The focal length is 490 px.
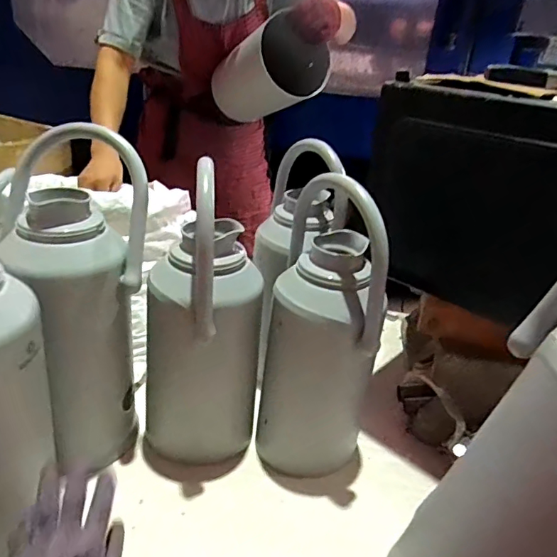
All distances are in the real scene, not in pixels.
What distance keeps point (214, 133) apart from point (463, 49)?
3.147ft

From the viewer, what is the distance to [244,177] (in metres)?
1.411

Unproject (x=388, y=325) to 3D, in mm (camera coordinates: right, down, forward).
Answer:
(267, 113, 1178)

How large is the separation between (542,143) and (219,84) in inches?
31.36

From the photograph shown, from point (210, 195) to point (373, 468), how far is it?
0.491 m

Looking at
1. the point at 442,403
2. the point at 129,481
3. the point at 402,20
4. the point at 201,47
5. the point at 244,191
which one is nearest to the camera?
the point at 129,481

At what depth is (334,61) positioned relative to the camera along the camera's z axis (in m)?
1.793

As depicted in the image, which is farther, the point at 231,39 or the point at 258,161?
the point at 258,161

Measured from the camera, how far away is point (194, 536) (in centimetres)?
62.3

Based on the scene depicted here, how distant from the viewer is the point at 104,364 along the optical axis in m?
0.644

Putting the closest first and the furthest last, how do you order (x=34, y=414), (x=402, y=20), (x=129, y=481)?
(x=34, y=414)
(x=129, y=481)
(x=402, y=20)

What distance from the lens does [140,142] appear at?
130.3 centimetres

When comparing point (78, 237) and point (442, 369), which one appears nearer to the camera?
point (78, 237)

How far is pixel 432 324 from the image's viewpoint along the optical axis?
75.8 cm

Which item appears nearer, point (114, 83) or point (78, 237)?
point (78, 237)

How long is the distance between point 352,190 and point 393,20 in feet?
4.617

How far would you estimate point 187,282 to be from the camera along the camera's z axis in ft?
2.011

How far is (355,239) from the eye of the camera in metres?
0.668

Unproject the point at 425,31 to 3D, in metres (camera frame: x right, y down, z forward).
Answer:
(0.505, -0.850, 1.677)

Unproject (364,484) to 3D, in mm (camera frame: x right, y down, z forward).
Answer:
(129, 308, 729)

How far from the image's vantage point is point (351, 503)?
2.297 feet

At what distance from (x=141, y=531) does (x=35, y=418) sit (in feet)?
0.666

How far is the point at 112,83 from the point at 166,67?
185mm
